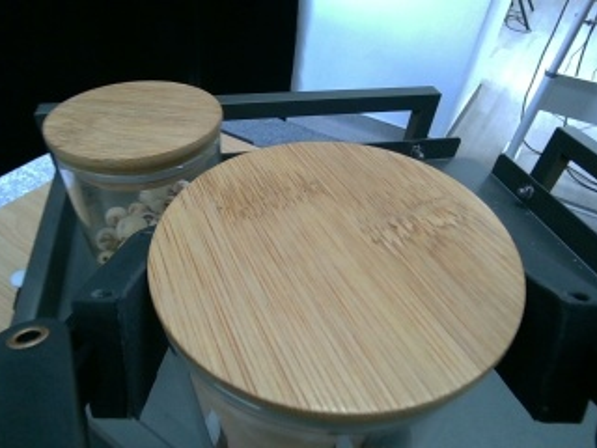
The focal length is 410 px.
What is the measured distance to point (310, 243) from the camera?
0.073m

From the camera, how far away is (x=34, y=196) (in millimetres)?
400

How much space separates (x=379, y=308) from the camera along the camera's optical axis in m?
0.063

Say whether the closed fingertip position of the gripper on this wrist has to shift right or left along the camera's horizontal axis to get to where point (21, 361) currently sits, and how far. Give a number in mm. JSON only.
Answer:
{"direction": "left", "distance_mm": 42}

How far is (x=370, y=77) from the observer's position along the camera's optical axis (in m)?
1.798

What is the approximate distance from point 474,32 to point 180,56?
110.4 cm

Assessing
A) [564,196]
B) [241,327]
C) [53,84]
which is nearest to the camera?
[241,327]

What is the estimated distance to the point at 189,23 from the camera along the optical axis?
1346 mm

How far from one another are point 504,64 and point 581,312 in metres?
3.151

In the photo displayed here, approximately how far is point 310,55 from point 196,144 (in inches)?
72.89

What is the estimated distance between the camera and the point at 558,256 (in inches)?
9.01

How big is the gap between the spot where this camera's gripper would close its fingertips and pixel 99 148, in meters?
0.075

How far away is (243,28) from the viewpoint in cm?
133.2

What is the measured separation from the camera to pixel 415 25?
1617mm

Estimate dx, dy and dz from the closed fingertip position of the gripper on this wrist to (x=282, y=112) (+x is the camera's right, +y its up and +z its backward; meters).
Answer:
(-0.013, 0.072, -0.126)

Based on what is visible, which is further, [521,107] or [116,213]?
[521,107]

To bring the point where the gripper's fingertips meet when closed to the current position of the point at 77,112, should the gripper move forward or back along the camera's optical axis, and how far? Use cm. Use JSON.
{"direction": "forward", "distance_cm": 3.0}

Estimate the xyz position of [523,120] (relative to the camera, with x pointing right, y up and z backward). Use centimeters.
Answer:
(91.0, 42.0, -168.1)

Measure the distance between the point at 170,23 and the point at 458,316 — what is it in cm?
149.3

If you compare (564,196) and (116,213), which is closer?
(116,213)

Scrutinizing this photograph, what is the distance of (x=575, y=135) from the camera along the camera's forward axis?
228mm

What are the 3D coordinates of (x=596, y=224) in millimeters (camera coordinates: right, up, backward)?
(1099, -3, -1541)

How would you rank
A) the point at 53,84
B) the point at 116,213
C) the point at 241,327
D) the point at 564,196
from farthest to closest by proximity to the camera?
the point at 564,196
the point at 53,84
the point at 116,213
the point at 241,327

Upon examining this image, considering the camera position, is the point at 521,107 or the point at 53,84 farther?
the point at 521,107

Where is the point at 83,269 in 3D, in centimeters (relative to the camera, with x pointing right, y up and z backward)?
(-10.5, -2.2, -19.4)

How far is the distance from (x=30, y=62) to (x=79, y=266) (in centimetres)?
107.8
